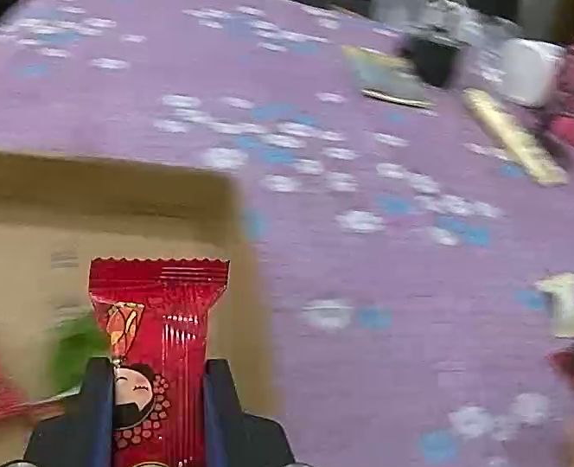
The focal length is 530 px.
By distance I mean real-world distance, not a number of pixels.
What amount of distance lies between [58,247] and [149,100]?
7.55 inches

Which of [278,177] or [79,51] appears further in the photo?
[79,51]

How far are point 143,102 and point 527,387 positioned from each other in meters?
0.37

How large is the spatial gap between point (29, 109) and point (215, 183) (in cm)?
18.2

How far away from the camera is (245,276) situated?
0.28m

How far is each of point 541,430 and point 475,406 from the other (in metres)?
0.05

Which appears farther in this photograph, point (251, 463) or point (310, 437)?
point (310, 437)

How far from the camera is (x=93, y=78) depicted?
44.2cm

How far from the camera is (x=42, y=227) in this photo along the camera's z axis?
11.67 inches

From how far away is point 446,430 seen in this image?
0.28 metres

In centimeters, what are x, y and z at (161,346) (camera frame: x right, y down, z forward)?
(-2.7, 2.5, 11.2)

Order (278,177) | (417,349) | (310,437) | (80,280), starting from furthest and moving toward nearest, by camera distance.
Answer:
(278,177)
(417,349)
(80,280)
(310,437)

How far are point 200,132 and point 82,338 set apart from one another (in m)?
0.24

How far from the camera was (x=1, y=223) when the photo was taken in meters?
0.29

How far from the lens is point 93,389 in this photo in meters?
0.10

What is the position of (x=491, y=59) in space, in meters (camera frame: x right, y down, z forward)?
(0.274, -0.217, 0.626)

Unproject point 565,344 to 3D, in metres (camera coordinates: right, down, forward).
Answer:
(0.214, 0.079, 0.354)

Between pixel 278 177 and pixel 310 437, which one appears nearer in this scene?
pixel 310 437

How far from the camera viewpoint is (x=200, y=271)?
0.418 feet

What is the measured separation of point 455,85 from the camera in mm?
637

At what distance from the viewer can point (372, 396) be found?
0.926 ft

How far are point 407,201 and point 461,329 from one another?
122mm

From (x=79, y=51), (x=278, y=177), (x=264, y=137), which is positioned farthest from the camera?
(x=79, y=51)
